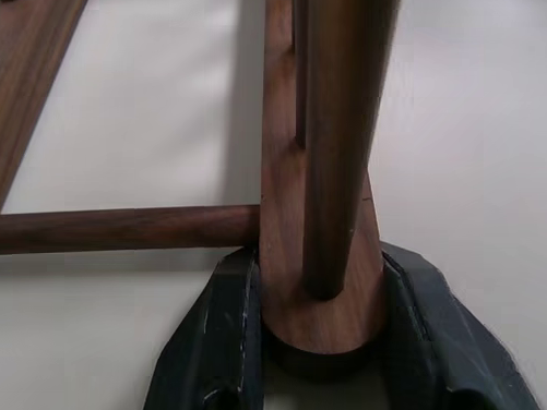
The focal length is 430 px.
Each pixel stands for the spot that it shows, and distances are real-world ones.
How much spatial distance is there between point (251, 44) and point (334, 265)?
0.372 ft

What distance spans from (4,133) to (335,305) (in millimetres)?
108

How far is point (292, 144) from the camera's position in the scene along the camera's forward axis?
105 mm

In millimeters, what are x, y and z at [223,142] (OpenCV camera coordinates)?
(-15, -19, 131)

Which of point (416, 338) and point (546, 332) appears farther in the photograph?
point (546, 332)

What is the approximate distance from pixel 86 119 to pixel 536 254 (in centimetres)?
13.8

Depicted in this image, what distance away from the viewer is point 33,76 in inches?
5.56

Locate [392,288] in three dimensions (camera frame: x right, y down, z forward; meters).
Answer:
(0.021, 0.015, 0.077)

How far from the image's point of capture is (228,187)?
0.121 meters

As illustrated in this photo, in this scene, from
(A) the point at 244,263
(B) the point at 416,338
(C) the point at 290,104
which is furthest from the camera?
(C) the point at 290,104

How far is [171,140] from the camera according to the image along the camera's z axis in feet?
0.439

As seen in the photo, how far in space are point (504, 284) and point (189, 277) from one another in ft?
0.239

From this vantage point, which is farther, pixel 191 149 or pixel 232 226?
pixel 191 149

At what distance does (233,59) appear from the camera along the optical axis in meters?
0.156

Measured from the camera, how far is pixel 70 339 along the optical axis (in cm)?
9.6

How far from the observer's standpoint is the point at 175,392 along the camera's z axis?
2.32 inches

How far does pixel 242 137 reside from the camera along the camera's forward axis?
0.132m

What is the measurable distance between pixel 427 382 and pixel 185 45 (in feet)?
0.478

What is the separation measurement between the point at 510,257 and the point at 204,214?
0.071 m

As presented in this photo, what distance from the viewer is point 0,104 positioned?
0.125 meters

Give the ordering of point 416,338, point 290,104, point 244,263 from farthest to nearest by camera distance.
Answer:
1. point 290,104
2. point 244,263
3. point 416,338

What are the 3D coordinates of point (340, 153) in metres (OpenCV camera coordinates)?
(0.009, -0.007, 0.057)

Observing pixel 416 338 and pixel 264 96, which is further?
pixel 264 96
